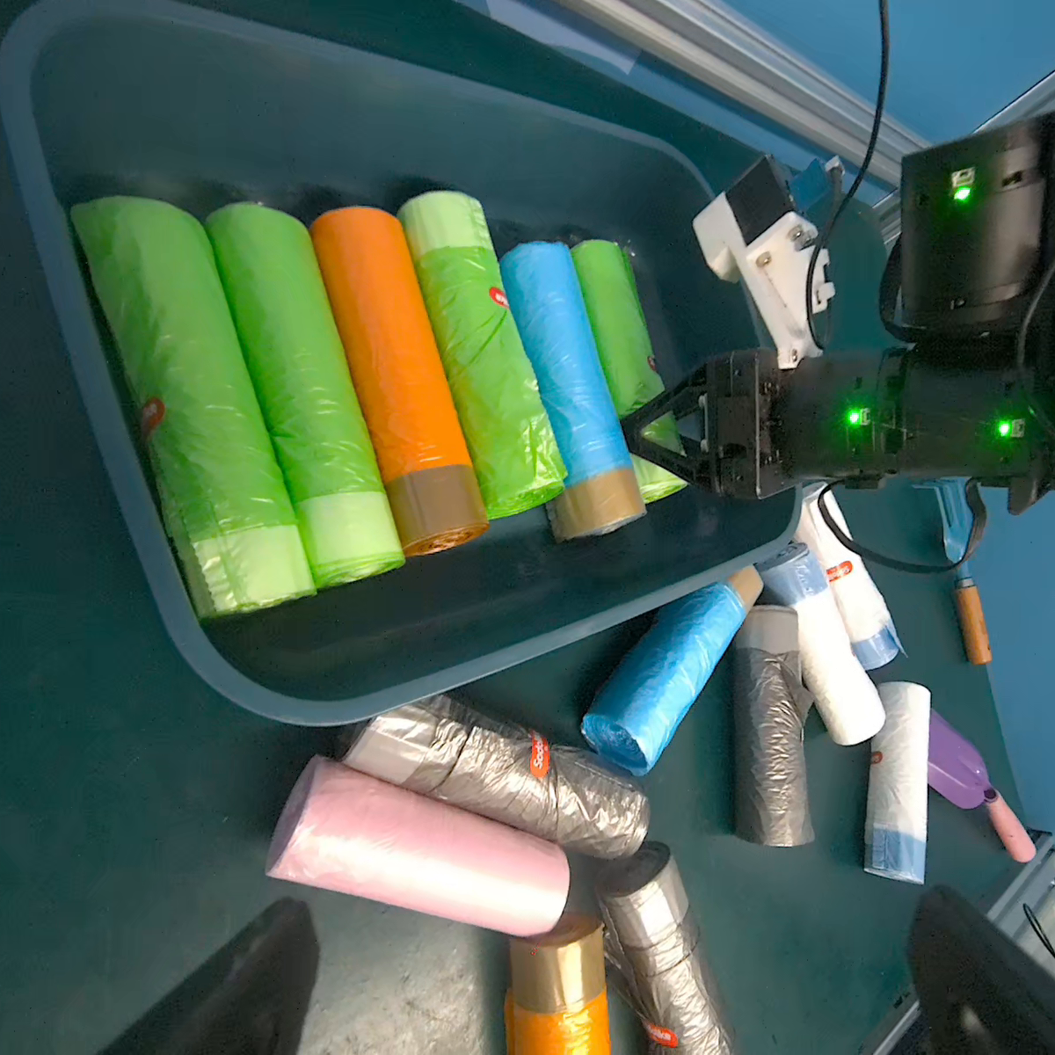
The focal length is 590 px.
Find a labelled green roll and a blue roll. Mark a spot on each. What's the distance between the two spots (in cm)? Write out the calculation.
Labelled green roll: pixel (265, 251), depth ≈ 24.2 cm
Blue roll: pixel (646, 697), depth ≈ 32.5 cm
Difference across the image ≈ 24.9 cm
Depth difference = 32.5 - 24.2 = 8.3 cm
Distance = sqrt(difference across the image^2 + depth difference^2) = sqrt(24.9^2 + 8.3^2) = 26.2 cm
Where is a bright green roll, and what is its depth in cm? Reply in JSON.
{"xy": [599, 258], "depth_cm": 34.4}
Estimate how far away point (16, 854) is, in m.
0.201
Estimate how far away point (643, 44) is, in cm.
39.4
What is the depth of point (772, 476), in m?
0.293
